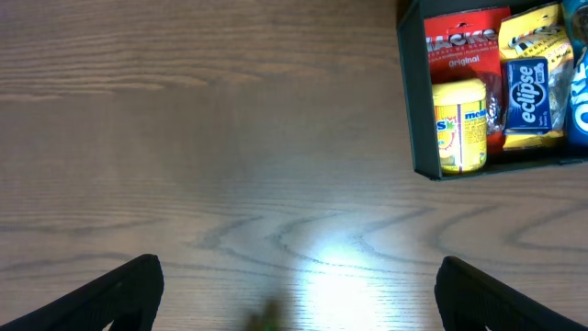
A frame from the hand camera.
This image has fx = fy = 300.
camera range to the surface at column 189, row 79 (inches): 16
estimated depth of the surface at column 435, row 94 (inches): 12
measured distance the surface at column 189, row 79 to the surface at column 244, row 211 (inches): 8
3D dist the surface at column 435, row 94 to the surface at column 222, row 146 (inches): 10
